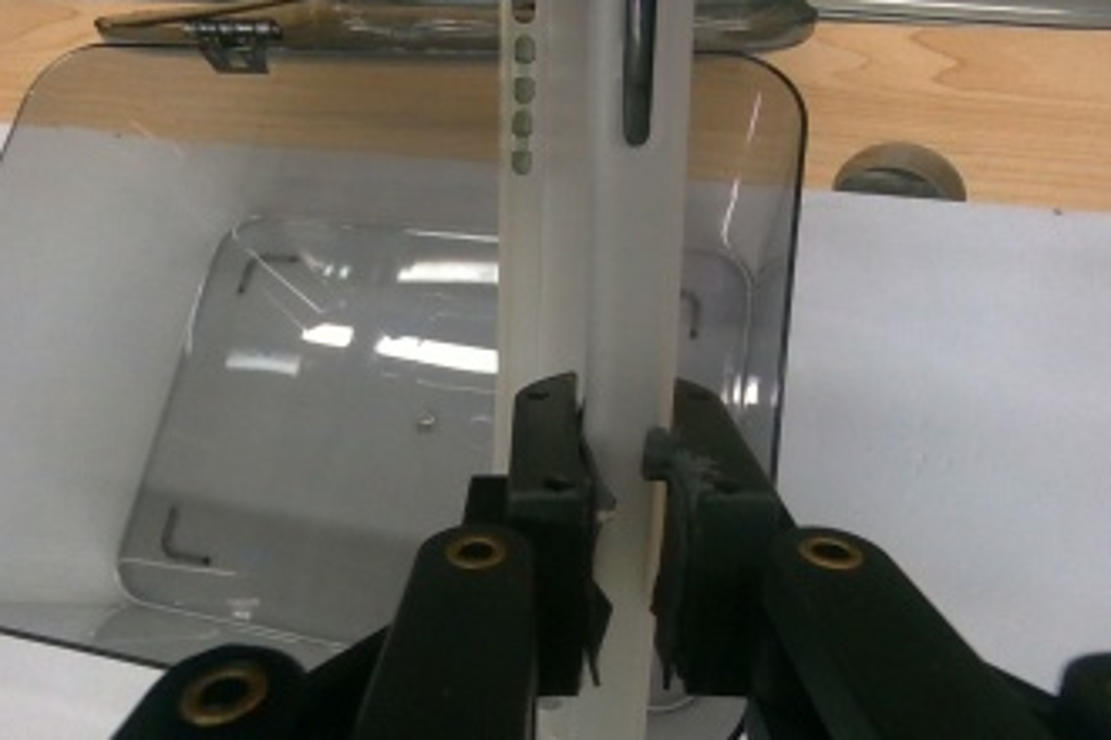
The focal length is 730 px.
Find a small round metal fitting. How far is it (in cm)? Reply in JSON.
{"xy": [900, 169], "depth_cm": 29.5}
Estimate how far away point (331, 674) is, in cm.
6.5
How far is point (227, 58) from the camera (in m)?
0.22
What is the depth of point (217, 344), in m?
0.30
